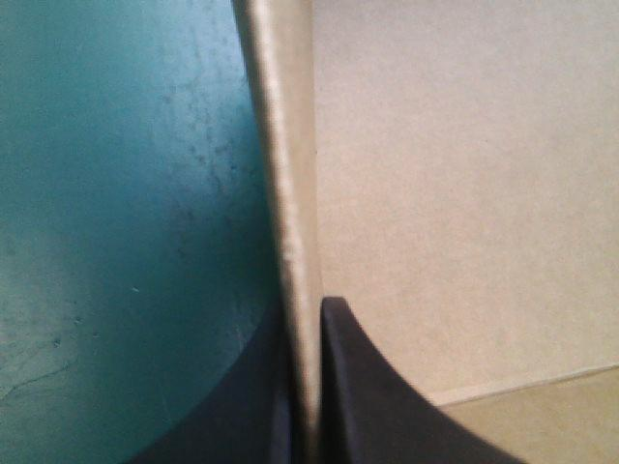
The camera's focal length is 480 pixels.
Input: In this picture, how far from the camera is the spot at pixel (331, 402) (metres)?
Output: roughly 0.089 m
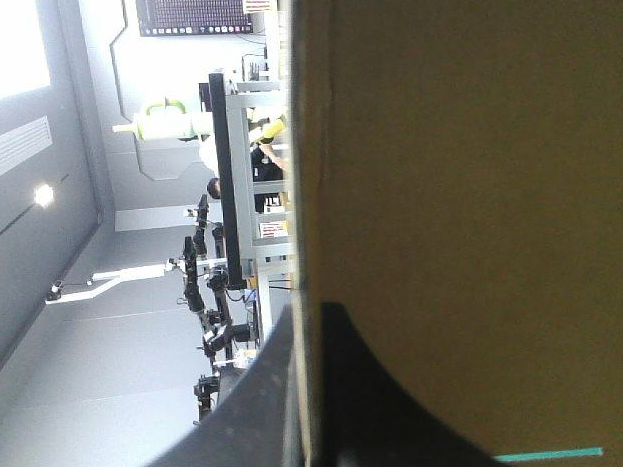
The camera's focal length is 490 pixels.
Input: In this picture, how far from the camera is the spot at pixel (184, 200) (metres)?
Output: roughly 5.821 m
